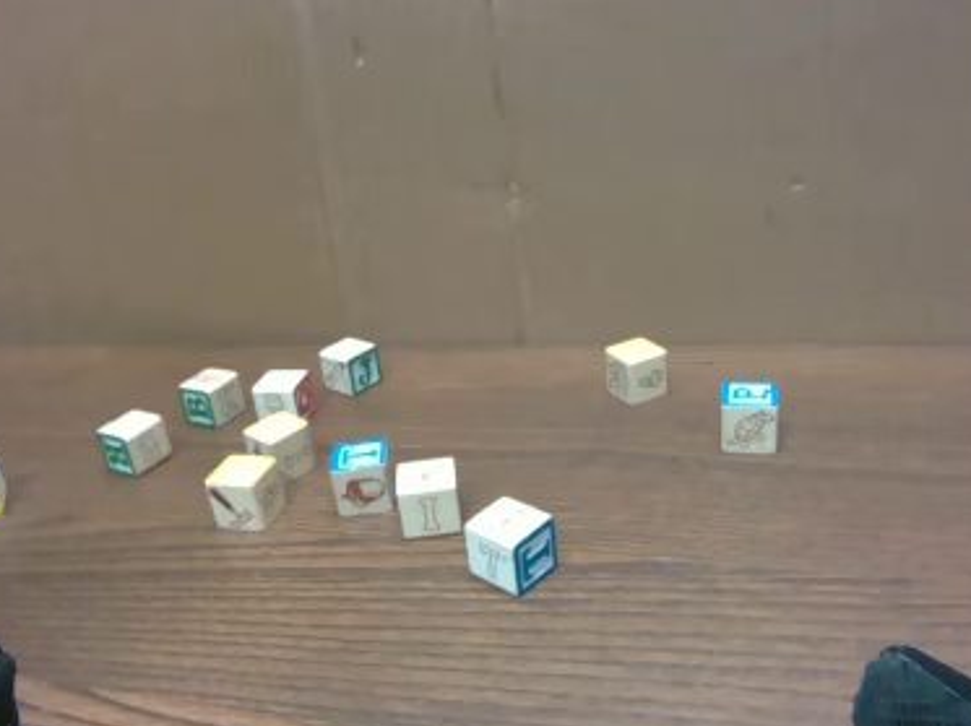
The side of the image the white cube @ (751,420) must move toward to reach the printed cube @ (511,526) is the left.
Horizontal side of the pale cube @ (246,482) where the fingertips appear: right
